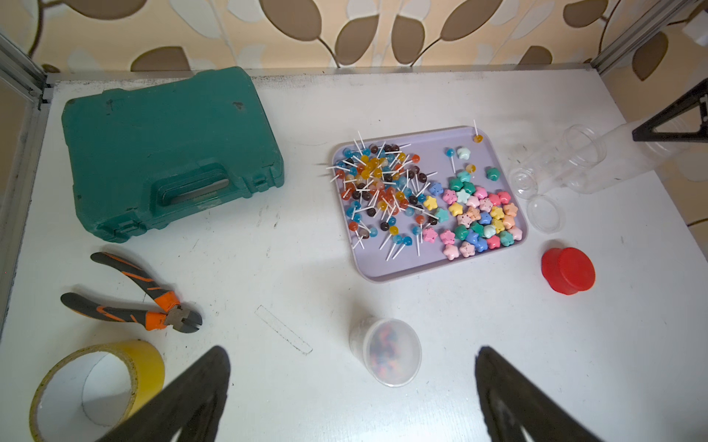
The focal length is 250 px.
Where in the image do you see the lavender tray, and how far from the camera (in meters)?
[386, 268], 0.374 meters

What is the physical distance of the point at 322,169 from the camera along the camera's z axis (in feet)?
1.353

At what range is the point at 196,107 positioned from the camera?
1.152 feet

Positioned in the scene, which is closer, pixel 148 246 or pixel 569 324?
pixel 148 246

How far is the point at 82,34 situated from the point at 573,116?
0.910 m

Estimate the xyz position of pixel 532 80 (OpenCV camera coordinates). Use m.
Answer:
(0.406, -0.296, 0.559)

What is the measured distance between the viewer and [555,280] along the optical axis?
1.297ft

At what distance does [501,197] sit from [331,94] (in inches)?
13.88

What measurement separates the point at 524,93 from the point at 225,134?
0.609 meters

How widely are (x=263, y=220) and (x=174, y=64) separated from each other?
1.062 ft

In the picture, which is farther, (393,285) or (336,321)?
(393,285)

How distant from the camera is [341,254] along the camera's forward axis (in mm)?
372

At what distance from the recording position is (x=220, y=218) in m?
0.363

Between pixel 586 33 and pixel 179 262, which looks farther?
pixel 586 33

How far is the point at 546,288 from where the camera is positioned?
1.325ft

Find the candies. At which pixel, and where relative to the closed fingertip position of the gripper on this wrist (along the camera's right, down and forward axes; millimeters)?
[430, 202], offset (127, -78, 309)

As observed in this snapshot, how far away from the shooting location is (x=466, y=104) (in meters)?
0.506

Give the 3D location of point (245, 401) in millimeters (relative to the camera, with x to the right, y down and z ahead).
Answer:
(-132, 207, 301)

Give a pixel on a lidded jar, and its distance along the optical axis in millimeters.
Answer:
(386,352), 231 millimeters

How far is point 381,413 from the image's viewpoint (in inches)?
12.51
